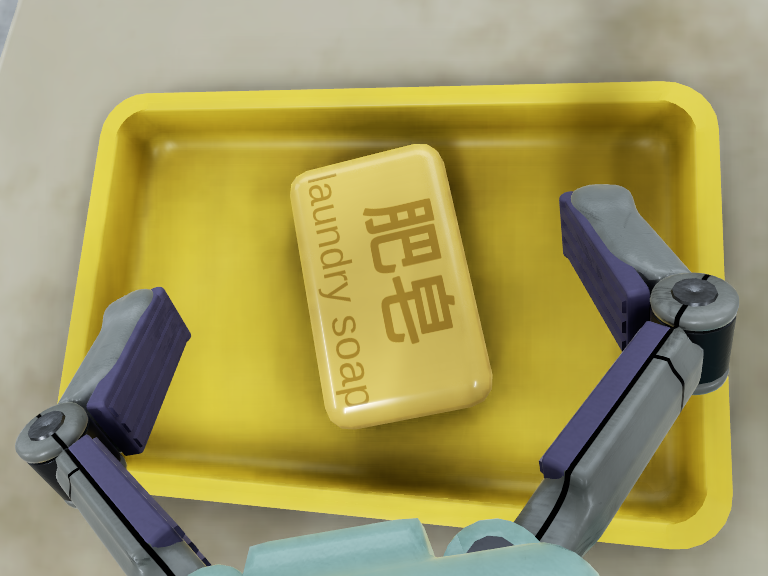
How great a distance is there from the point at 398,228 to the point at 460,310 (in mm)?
31

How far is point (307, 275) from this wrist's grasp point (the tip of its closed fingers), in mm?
54

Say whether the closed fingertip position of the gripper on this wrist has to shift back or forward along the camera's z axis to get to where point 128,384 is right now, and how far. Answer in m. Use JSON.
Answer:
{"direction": "back", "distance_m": 0.020}

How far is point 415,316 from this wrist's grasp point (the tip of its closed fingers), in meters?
0.044

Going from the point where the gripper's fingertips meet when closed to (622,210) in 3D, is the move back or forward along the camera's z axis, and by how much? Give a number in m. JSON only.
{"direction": "back", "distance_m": 0.020}

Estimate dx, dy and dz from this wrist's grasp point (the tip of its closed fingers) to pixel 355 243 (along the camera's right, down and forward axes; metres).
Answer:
(-0.004, -0.010, 0.047)

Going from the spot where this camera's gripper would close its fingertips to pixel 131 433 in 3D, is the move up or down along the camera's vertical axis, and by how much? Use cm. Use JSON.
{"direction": "down", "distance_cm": 3.2}

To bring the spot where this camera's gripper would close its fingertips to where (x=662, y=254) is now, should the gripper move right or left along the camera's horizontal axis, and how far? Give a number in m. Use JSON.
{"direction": "right", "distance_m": 0.052}

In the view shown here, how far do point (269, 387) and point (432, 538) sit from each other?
7.5 cm

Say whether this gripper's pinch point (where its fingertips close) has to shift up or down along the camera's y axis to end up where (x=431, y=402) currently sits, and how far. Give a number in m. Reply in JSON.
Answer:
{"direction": "down", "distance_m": 0.037}

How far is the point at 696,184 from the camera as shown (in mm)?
173

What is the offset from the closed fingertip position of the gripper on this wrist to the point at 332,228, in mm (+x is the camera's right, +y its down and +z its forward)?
(-11, -15, 49)

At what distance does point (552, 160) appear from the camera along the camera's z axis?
0.203 meters

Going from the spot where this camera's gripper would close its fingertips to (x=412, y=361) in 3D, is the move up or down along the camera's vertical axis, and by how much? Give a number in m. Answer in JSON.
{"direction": "down", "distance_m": 0.025}

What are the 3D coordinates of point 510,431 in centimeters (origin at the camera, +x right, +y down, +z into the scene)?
(4.2, 4.7, 18.9)

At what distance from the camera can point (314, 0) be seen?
234mm

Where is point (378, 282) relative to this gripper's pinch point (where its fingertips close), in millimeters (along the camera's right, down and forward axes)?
(3, 2, 44)

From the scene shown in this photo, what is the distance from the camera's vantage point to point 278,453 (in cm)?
20.0

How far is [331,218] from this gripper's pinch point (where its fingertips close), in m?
0.054

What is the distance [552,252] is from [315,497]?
11.2cm
